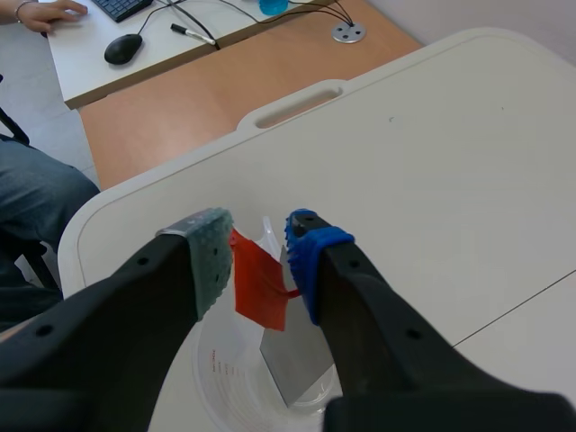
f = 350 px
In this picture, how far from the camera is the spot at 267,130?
Depth: 36.4cm.
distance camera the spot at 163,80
75.3cm or so.
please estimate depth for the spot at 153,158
Somewhere near 65.0cm.
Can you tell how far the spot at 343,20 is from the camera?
I'd estimate 79.6cm.
